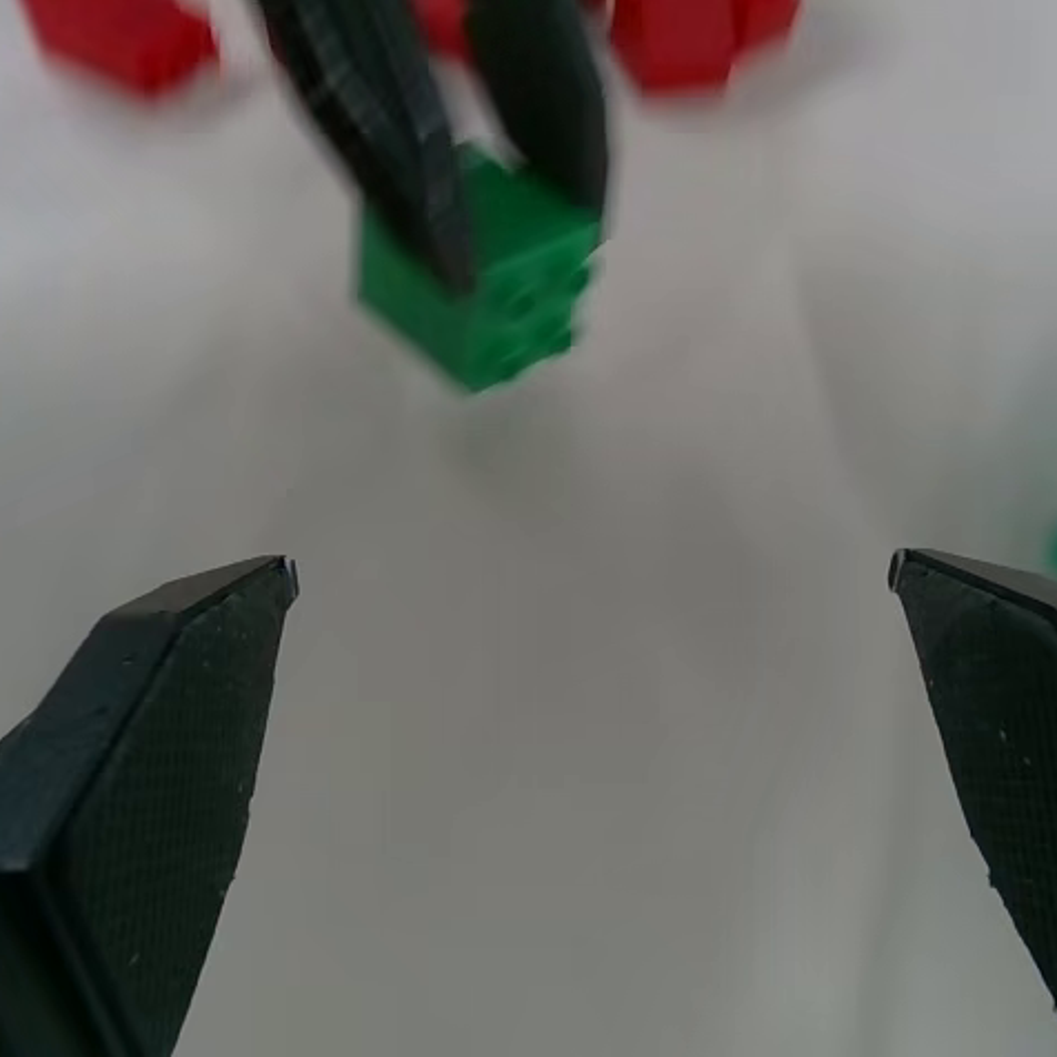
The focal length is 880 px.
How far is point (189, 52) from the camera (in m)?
0.248
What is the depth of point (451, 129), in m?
0.134
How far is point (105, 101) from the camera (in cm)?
24.7
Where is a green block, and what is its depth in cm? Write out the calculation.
Location: (485, 278)
Endpoints: (411, 346), (545, 186)
Span in the image = √((545 - 411)² + (346 - 186)²) = 209 px
Real span ≈ 4.1 cm
Depth = focal length · real span / span in the image = 880 · 4.1 / 209 = 17.3 cm
